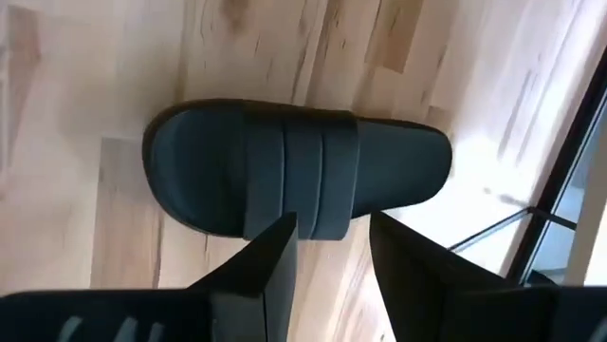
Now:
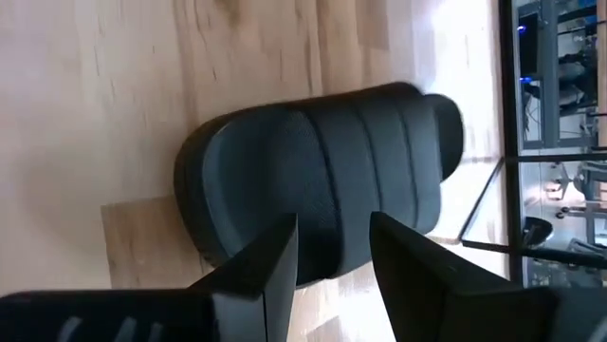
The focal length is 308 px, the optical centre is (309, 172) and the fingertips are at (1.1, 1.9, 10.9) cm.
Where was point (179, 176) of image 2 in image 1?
[145, 139]
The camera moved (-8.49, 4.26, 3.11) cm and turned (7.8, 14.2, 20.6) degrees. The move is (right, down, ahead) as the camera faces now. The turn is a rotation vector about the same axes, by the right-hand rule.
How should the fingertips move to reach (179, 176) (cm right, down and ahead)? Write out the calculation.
In image 1: (145, 139)
Lens distortion: small
Without the rotation = (145, 139) rotated by (-7.8, -14.2, -20.6) degrees = (36, 265)
Shift in x = 36 - 179 = -143 px
Pixels from centre = 36 - 309 = -273 px
Depth = (focal length * move right - pixels from centre * move ahead) / shift = (308 * (-8.49) - (-273) * 3.11) / (-143) = (-2614.92 - (-849.03)) / (-143) = -1765.89 / (-143) = 12.3 cm
Right of the camera = (x - centre x) * depth / focal length = (179 - 309) * 12.3 / 308 = -5.2 cm
Down from the camera = (y - centre y) * depth / focal length = (176 - 172) * 12.3 / 308 = 0.2 cm
Offset = (right, down, depth) - fingertips = (-5.2, 0.2, 12.3) - (1.1, 1.9, 10.9) = (-6.3, -1.7, 1.4) cm
Would closing now pinch that exact spot? no
